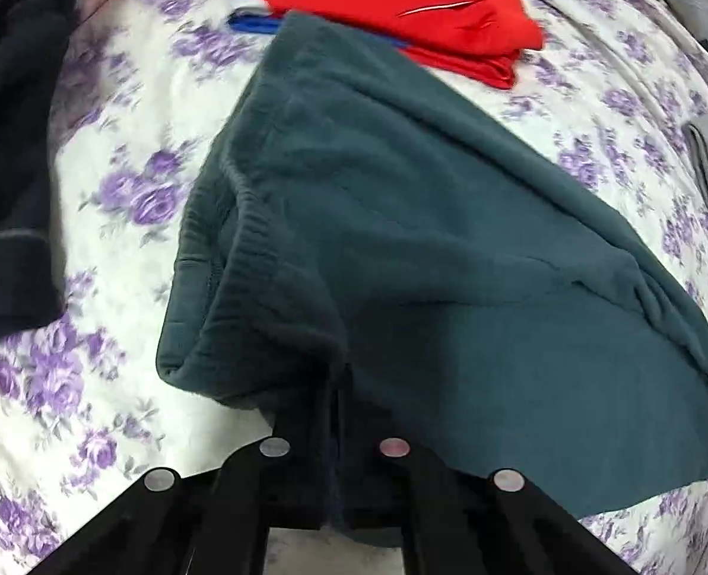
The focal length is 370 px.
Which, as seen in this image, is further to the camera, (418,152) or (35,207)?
(418,152)

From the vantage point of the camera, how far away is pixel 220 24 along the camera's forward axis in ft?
0.577

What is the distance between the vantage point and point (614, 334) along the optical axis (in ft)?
0.627

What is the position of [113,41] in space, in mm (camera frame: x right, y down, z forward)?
(-144, -152, 148)

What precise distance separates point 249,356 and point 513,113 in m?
0.239

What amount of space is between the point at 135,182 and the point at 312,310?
0.110m

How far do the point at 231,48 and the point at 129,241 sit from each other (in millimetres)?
130

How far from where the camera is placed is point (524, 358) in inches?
6.71

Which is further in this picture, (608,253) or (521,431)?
(608,253)

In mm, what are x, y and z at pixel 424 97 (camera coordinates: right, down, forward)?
(41, -108, 185)

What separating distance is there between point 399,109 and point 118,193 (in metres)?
0.148

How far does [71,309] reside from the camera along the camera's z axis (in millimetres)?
125

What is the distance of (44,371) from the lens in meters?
0.116

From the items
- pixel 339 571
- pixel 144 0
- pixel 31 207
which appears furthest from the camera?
pixel 144 0

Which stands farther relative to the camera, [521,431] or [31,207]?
[521,431]

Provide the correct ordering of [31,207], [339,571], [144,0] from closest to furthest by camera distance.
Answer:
[31,207]
[339,571]
[144,0]

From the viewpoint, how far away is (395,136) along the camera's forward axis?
17.4 centimetres

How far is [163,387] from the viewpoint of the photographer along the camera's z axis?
0.131 m

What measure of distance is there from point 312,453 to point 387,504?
0.022 metres

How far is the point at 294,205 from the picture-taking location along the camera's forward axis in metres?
0.155

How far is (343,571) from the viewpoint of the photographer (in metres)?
0.131

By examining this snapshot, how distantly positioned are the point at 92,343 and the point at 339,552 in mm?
143

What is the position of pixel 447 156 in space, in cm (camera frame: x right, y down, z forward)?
(5.0, -7.0, 18.3)
